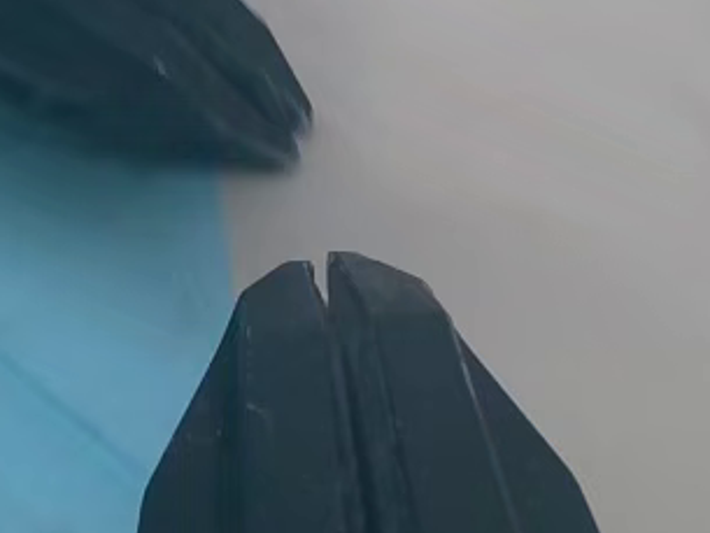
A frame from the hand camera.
Measured from the camera, the farther of pixel x=229, y=466 and pixel x=175, y=152 is pixel x=175, y=152.
Of pixel x=299, y=129 and pixel x=292, y=364, the one nearer the lens is pixel x=292, y=364.
Seen from the camera, of pixel x=375, y=431 and pixel x=348, y=124 the further one is pixel x=348, y=124.
